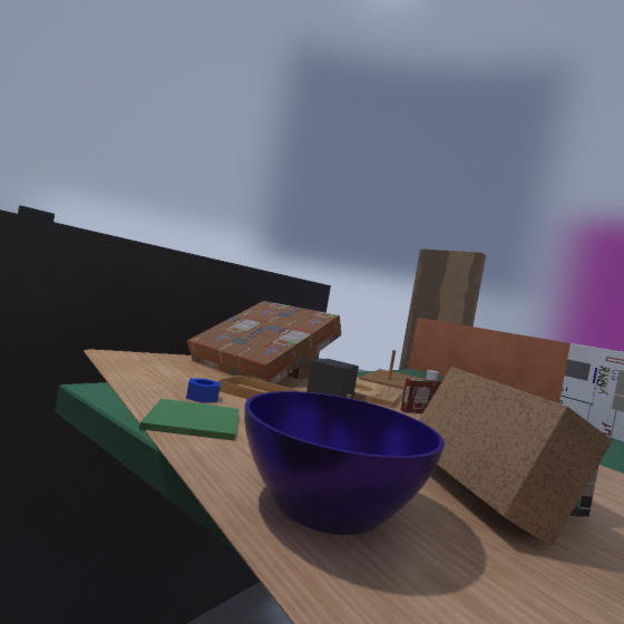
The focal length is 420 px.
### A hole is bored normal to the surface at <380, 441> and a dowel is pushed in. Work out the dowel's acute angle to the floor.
About 25 degrees

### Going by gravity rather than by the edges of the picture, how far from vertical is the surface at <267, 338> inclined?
About 63 degrees

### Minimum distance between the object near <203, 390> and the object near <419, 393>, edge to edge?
About 23.5 centimeters

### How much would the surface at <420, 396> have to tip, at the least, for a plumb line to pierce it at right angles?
About 90 degrees

